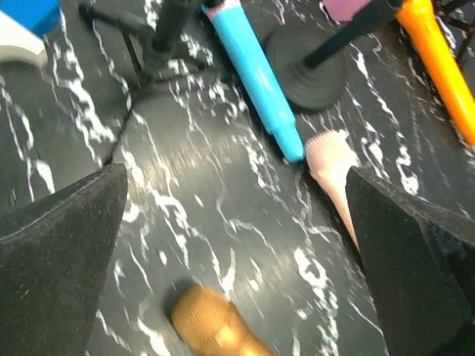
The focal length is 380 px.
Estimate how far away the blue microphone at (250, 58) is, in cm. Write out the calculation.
Real span: about 3.2 cm
Edges: (234, 66), (263, 53)
Span in the image = sqrt((263 - 234)^2 + (66 - 53)^2) = 32 px
Depth = focal length * real span / span in the image = 380 * 3.2 / 32 = 38.0 cm
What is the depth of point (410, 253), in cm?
9.3
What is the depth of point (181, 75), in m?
0.383
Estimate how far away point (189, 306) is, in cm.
30.0
